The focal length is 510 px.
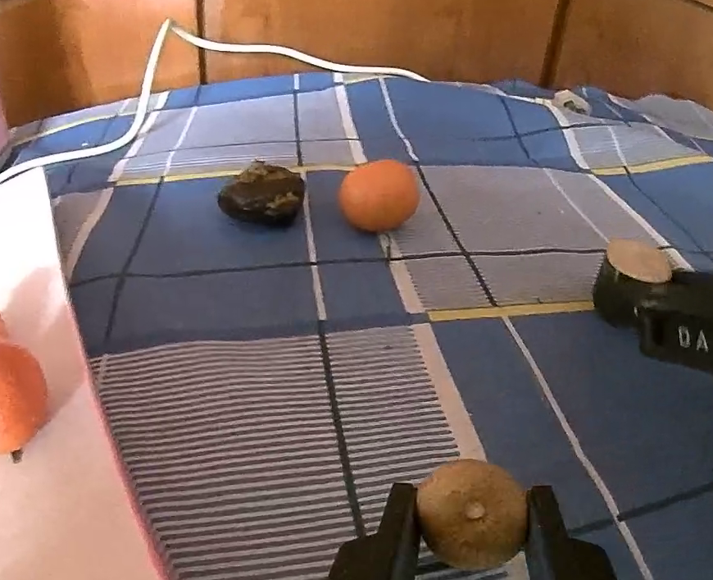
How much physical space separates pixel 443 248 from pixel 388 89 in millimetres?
226

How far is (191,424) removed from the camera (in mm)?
162

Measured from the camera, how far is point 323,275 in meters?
0.232

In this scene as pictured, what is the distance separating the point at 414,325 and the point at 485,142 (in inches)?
8.70

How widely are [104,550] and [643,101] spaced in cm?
68.1

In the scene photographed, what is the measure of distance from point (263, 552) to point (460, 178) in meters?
0.260

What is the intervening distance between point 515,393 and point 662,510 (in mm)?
68

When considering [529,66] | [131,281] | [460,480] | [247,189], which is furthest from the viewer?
[529,66]

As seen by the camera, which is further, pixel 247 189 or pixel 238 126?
pixel 238 126

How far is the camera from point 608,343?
197 millimetres

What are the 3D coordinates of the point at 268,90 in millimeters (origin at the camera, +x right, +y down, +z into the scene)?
(-88, -185, 440)

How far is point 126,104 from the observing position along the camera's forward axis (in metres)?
0.435

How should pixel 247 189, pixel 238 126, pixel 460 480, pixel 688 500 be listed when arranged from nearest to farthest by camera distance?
pixel 460 480
pixel 688 500
pixel 247 189
pixel 238 126

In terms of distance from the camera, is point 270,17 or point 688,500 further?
point 270,17

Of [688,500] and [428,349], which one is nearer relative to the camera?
[688,500]

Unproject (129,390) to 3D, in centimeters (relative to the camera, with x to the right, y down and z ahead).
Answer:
(-8.7, 3.4, 17.4)

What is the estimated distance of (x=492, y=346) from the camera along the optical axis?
0.638 feet

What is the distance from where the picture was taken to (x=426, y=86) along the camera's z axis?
413 millimetres

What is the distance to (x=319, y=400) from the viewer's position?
17.2 centimetres

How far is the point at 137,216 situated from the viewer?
27.3cm

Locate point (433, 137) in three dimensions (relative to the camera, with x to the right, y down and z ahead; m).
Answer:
(0.055, -0.117, 0.371)

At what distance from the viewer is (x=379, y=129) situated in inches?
14.94

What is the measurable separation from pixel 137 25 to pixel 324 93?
225 millimetres
